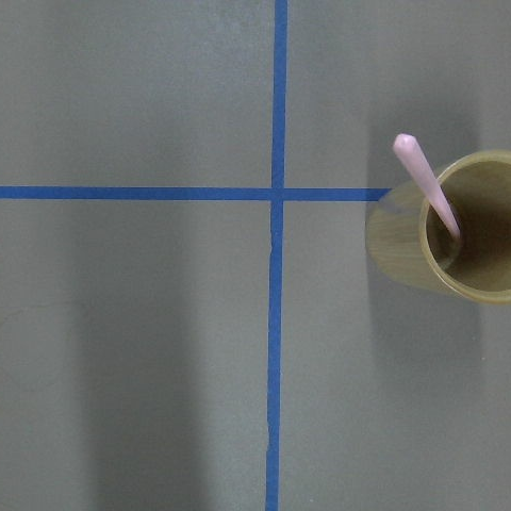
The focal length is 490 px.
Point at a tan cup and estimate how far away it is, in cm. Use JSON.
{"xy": [507, 199], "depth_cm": 29.9}
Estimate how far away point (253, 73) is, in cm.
38.9
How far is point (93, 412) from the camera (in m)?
0.398
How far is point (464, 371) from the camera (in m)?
0.383
